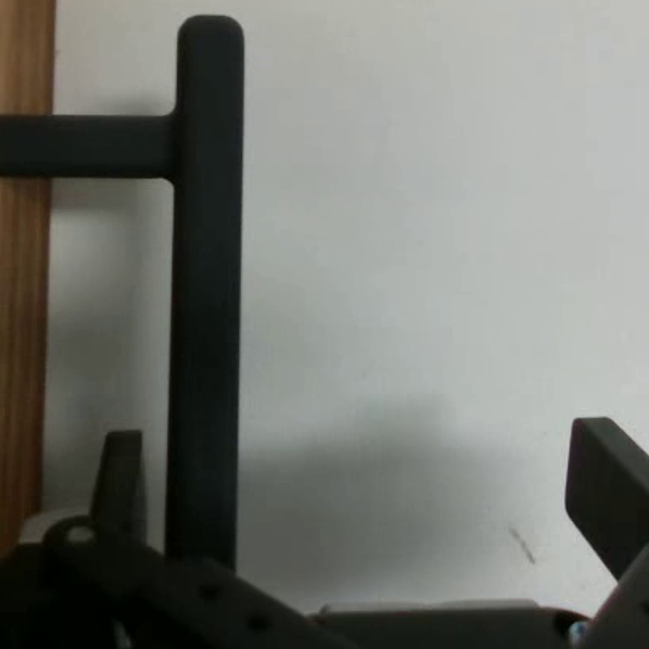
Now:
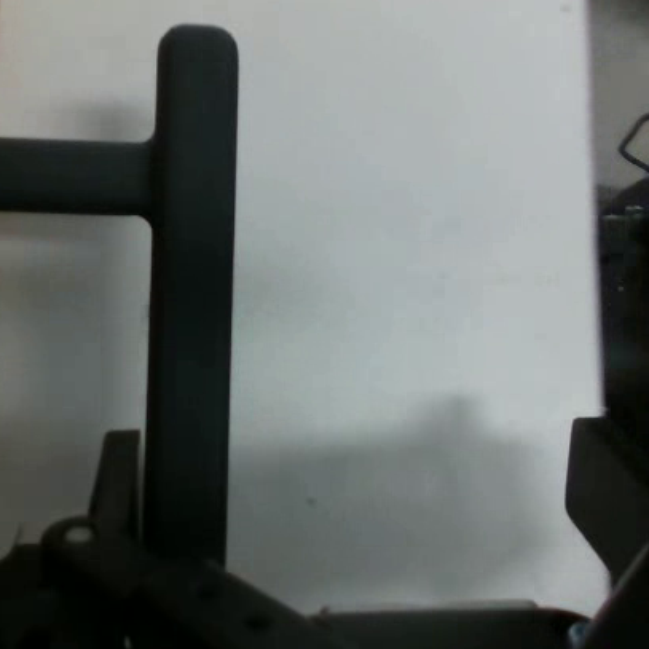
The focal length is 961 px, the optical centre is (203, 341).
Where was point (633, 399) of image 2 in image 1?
out of view
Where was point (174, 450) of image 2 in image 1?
moved
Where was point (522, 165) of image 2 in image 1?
out of view
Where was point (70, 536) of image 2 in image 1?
on the gripper
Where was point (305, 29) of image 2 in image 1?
out of view
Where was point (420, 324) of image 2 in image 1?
out of view
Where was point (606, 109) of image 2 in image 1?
out of view
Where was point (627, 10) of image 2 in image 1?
out of view
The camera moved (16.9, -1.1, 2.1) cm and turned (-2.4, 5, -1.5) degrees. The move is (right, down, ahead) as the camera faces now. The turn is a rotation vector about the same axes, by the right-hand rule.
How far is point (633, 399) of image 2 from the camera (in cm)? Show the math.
In image 1: out of view, so can't triangulate
Estimated depth ≈ 63.2 cm
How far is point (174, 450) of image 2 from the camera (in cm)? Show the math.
In image 1: it moved, so can't triangulate
Estimated depth ≈ 16.4 cm
